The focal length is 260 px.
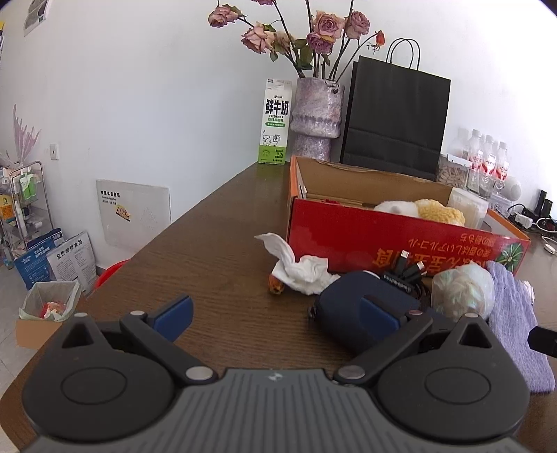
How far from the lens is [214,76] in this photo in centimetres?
69.9

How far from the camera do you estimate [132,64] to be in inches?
28.03

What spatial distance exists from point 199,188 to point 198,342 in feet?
2.562

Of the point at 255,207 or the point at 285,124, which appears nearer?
the point at 255,207

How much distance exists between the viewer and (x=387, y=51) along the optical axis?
55.1cm

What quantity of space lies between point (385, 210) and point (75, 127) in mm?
1303

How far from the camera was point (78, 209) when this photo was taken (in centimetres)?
106.4

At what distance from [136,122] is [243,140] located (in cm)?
44.2

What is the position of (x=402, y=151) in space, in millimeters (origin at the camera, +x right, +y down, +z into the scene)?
(322, -209, 583)

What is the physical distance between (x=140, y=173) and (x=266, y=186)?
0.669 m

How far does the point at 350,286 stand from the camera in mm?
188

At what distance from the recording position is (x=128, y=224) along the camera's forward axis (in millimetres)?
1014

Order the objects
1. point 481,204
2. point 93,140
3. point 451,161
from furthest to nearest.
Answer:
point 93,140, point 451,161, point 481,204

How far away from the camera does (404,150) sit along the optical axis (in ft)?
1.907

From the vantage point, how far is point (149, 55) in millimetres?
691

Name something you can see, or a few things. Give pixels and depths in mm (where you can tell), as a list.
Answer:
- red cardboard box [383,244]: 232 mm
- lilac knit pouch [515,314]
- dark blue pouch [355,307]
- filmy plastic bag [463,289]: 172 mm
- milk carton [275,122]: 637 mm
- black paper bag [397,122]: 560 mm

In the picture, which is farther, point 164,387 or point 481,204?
point 481,204

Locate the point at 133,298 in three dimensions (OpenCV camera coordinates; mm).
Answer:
(-120, 55, 189)
